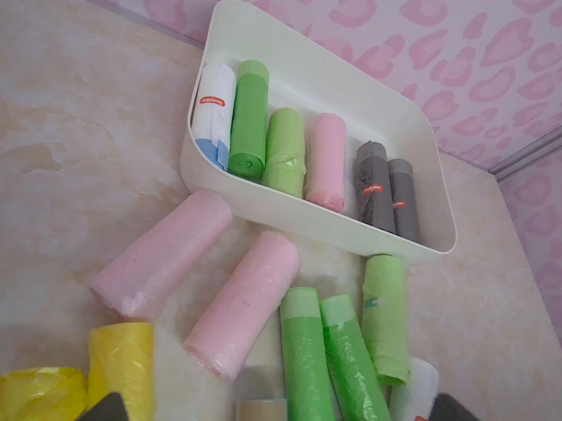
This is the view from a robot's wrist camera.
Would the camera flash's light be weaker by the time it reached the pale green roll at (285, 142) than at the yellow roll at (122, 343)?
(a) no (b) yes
b
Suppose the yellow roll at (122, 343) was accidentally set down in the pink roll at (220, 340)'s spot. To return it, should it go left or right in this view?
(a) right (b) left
b
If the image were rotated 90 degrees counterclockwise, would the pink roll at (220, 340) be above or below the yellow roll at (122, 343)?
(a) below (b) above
b
